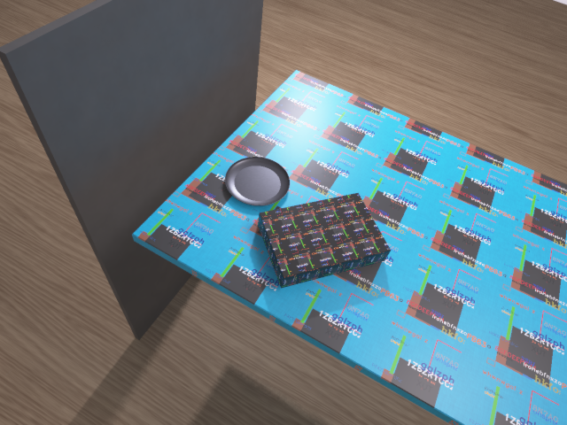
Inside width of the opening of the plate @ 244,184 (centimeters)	16 cm
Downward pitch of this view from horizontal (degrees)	52 degrees
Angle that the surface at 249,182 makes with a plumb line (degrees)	90 degrees
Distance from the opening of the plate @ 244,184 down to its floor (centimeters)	1 cm
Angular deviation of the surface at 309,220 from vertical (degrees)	90 degrees
